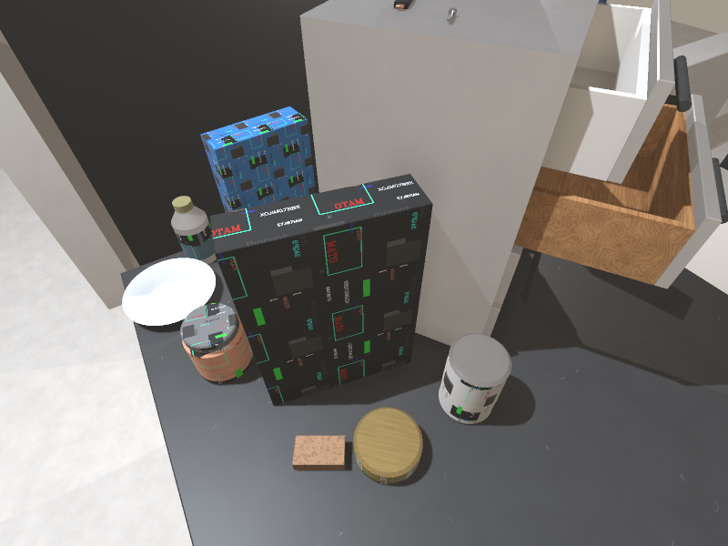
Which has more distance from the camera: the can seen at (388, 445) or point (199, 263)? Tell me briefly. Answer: Point (199, 263) is further away.
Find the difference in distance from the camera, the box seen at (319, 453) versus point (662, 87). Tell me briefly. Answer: Around 19.2 cm deeper.
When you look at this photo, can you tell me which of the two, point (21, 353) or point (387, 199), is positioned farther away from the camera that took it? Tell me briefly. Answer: point (21, 353)
